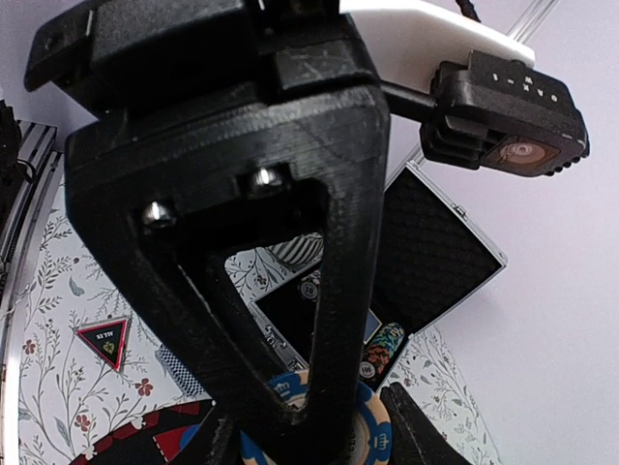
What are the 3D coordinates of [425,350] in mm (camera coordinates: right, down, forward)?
(215, 226, 569)

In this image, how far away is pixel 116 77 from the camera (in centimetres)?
4.5

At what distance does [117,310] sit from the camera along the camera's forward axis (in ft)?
1.051

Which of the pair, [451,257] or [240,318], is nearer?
[240,318]

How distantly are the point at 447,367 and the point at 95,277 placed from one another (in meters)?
0.610

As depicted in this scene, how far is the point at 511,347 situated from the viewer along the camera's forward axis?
0.510 metres

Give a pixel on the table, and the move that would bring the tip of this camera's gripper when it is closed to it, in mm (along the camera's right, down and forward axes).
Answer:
[48,291], offset (-291, 15, 186)

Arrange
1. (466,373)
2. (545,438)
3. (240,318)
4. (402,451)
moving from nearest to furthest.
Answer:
(402,451) → (240,318) → (545,438) → (466,373)

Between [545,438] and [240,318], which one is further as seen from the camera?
[545,438]

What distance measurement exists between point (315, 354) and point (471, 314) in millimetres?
636

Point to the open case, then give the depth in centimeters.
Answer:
(435, 252), 46.3 centimeters

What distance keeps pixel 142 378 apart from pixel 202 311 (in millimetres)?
305

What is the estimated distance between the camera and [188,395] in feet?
0.989

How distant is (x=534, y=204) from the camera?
0.521 m

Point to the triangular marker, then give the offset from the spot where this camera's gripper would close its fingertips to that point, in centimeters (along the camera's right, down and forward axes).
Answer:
[104,341], offset (-21.6, 6.3, 19.1)

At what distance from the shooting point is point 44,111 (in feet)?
1.326

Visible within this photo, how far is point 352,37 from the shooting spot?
53 millimetres

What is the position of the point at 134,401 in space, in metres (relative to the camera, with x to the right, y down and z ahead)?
(-0.175, 0.169, 0.265)

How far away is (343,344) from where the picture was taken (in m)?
0.060

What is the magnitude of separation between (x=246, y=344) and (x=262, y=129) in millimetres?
62
